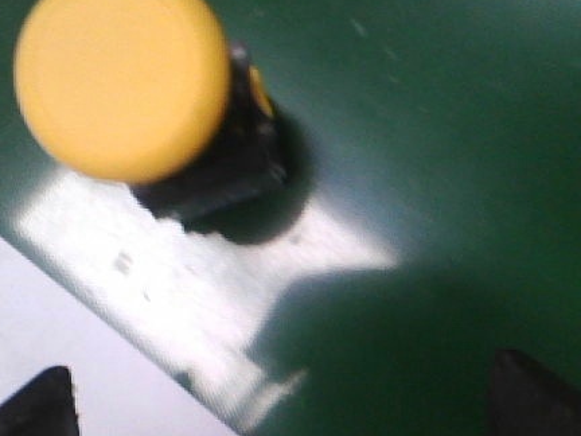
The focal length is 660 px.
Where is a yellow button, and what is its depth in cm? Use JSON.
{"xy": [123, 71], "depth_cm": 9.0}
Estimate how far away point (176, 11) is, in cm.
9.0
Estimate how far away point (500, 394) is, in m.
0.109
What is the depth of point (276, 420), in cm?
17.6
